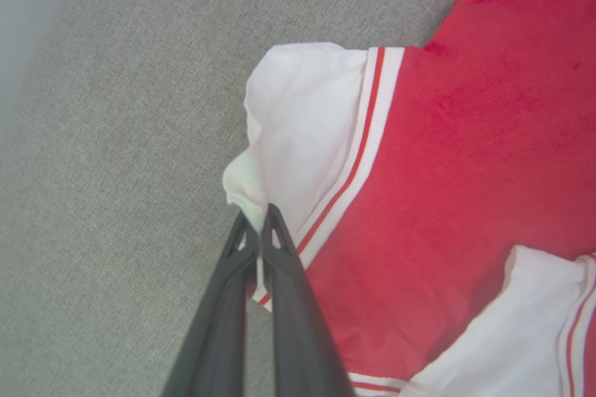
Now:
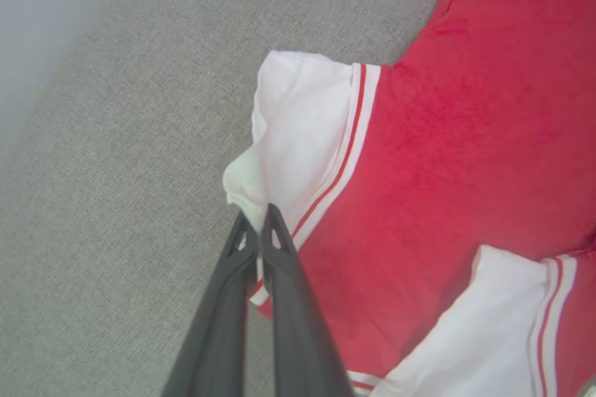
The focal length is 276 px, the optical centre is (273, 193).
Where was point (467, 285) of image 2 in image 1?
[500, 290]
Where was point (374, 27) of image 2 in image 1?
out of view
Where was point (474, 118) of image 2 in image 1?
[515, 102]
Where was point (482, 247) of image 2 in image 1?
[517, 248]
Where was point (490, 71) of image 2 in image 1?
[534, 45]
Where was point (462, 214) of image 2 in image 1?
[496, 213]
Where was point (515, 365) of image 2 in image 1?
[543, 365]
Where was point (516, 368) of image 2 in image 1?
[544, 368]
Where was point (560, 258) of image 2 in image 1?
out of view
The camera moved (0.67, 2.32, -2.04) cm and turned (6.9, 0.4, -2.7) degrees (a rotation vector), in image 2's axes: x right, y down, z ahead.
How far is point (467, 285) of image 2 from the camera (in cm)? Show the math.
Match in image 1: (500, 290)
Lens distortion: too large to triangulate
Depth ≈ 17.5 cm
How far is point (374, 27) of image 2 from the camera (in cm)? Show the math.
Match in image 1: out of view, so can't triangulate
Depth ≈ 19.3 cm
